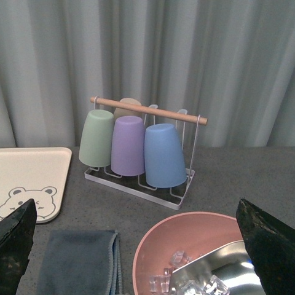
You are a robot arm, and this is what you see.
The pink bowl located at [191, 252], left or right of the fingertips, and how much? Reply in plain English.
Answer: My estimate is 10.6 cm to the right.
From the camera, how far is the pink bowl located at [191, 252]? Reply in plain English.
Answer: It's 35.0 cm away.
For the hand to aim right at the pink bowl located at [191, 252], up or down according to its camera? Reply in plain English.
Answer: Down, toward the pink bowl located at [191, 252].
